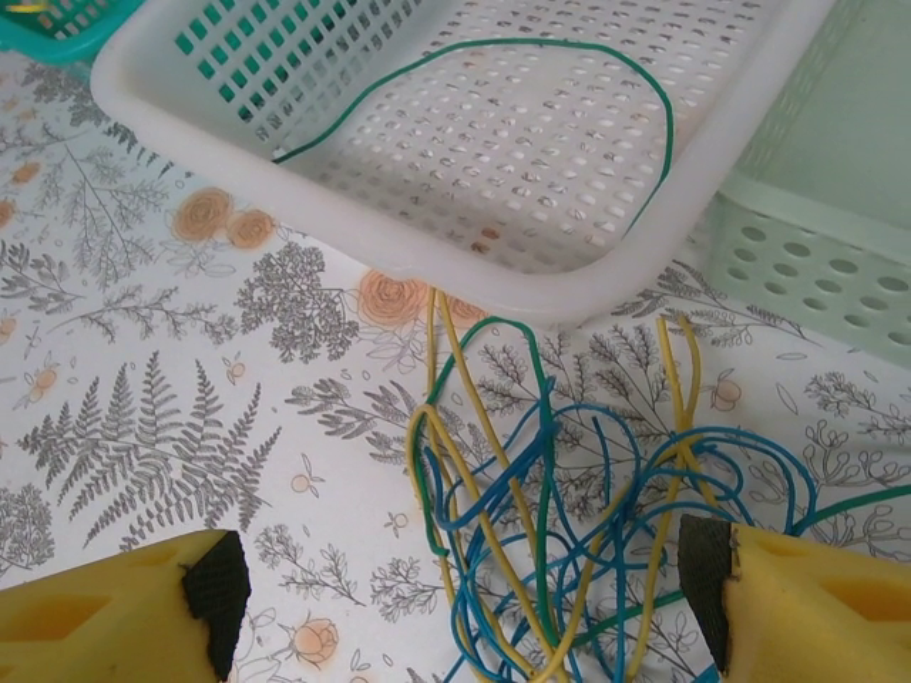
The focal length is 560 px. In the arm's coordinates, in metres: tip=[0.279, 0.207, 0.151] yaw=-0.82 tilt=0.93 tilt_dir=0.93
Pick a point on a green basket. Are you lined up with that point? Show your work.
Green basket: at (812, 212)
Going straight down, the gripper lands at: (539, 587)
Offset right in the image ≈ 0.095 m
Offset up in the image ≈ 0.096 m
Image right, in the arm's axes = (cos(yaw), sin(yaw)) = (cos(-0.82), sin(-0.82)) = (0.682, -0.731)
Image up, in the arm's axes = (-sin(yaw), cos(yaw)) = (0.731, 0.682)
Move = offset right * image right + offset up * image up = 0.095 * (0.682, -0.731) + 0.096 * (0.731, 0.682) = (0.135, -0.004) m
New position = tip + move = (0.279, 0.207) + (0.135, -0.004) = (0.414, 0.203) m
Distance to move = sqrt(0.135^2 + (-0.004)^2) = 0.135 m
Lined up (within 0.02 m)? 0.135 >= 0.02, so no
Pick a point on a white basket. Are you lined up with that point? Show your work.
White basket: at (491, 177)
Going straight down, the gripper lands at: (539, 587)
Offset right in the image ≈ -0.010 m
Offset up in the image ≈ 0.200 m
Image right, in the arm's axes = (cos(yaw), sin(yaw)) = (cos(-0.82), sin(-0.82)) = (0.682, -0.731)
Image up, in the arm's axes = (-sin(yaw), cos(yaw)) = (0.731, 0.682)
Move = offset right * image right + offset up * image up = -0.010 * (0.682, -0.731) + 0.200 * (0.731, 0.682) = (0.139, 0.144) m
New position = tip + move = (0.279, 0.207) + (0.139, 0.144) = (0.418, 0.351) m
Distance to move = sqrt(0.139^2 + 0.144^2) = 0.200 m
Lined up (within 0.02 m)? 0.200 >= 0.02, so no
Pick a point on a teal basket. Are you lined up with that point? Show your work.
Teal basket: at (77, 36)
Going straight down, the gripper lands at: (539, 587)
Offset right in the image ≈ -0.185 m
Offset up in the image ≈ 0.234 m
Image right, in the arm's axes = (cos(yaw), sin(yaw)) = (cos(-0.82), sin(-0.82)) = (0.682, -0.731)
Image up, in the arm's axes = (-sin(yaw), cos(yaw)) = (0.731, 0.682)
Move = offset right * image right + offset up * image up = -0.185 * (0.682, -0.731) + 0.234 * (0.731, 0.682) = (0.045, 0.295) m
New position = tip + move = (0.279, 0.207) + (0.045, 0.295) = (0.324, 0.502) m
Distance to move = sqrt(0.045^2 + 0.295^2) = 0.298 m
Lined up (within 0.02 m)? 0.298 >= 0.02, so no
